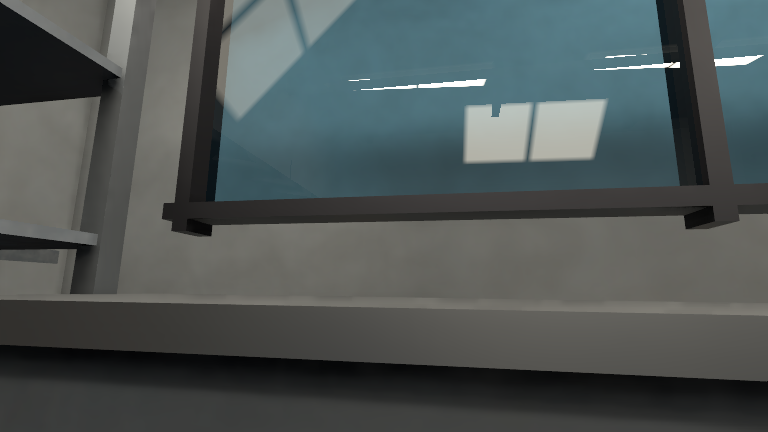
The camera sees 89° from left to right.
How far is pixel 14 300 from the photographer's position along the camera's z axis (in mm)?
456

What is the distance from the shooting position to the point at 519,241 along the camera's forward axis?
1.966m

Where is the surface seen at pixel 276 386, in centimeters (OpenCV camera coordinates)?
(-12.3, 19.5, 45.1)

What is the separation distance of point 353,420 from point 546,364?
0.216 meters

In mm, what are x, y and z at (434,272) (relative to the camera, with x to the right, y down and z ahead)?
(258, 289, 2017)

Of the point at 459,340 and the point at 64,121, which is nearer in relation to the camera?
the point at 459,340

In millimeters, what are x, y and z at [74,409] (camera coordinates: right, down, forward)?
(-387, 242, 493)

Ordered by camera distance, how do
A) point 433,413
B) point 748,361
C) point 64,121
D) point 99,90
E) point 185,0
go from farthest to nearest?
point 185,0
point 64,121
point 99,90
point 433,413
point 748,361

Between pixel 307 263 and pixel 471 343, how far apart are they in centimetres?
187.4

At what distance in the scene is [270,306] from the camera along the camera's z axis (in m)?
0.396

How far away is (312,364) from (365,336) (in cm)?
11.2

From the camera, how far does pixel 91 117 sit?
2.630 metres

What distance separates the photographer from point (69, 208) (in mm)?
2488

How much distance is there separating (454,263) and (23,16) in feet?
5.731

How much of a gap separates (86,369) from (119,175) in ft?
1.834

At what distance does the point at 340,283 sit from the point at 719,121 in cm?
168.9

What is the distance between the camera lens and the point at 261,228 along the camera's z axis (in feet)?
7.368

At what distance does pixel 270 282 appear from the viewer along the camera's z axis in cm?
217.5

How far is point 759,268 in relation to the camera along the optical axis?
1751 mm

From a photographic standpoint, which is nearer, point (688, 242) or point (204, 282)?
point (688, 242)

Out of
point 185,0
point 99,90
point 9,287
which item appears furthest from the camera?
point 185,0

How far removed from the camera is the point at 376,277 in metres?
2.069

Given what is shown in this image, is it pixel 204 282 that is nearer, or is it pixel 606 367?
pixel 606 367
